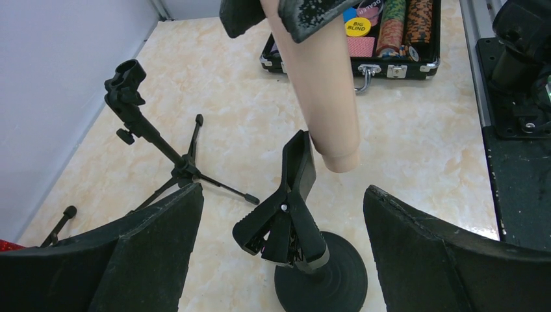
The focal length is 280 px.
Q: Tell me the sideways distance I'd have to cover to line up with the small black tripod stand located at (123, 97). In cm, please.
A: 16.8 cm left
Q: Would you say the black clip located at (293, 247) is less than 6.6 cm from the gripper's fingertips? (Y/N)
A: Y
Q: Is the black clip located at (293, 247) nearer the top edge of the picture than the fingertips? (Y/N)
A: N
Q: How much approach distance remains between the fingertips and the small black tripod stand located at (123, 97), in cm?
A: about 15.7 cm
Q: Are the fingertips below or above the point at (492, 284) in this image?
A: above
